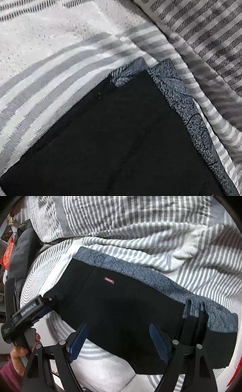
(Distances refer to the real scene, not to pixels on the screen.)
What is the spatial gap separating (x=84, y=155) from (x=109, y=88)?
0.062m

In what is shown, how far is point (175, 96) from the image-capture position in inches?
7.41

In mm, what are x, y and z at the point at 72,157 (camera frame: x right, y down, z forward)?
(-27, 32, 111)

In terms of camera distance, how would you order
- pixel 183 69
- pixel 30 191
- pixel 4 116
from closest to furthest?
pixel 30 191, pixel 4 116, pixel 183 69

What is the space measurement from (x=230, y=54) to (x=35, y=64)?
0.704 ft

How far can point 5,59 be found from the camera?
13.3 cm

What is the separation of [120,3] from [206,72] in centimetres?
13.3

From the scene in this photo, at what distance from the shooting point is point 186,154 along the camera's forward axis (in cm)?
17.2

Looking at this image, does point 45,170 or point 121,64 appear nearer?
point 45,170

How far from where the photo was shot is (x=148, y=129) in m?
0.154

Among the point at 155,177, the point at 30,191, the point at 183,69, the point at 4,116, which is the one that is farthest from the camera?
the point at 183,69

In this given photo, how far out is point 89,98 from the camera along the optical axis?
0.154 metres

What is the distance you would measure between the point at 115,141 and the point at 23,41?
10.3cm

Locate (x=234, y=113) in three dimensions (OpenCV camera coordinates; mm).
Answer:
(158, 12, 264)

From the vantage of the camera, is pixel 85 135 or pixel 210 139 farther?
pixel 210 139

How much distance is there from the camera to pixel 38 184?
9.5 centimetres

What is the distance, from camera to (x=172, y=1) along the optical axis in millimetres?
221

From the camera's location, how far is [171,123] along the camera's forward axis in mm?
172

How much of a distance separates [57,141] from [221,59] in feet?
0.718

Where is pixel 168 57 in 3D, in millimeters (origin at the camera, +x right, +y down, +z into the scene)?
(57, -50, 247)

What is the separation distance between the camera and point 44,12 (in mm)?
178

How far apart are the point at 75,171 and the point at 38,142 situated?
31 millimetres

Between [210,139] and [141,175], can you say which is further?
[210,139]
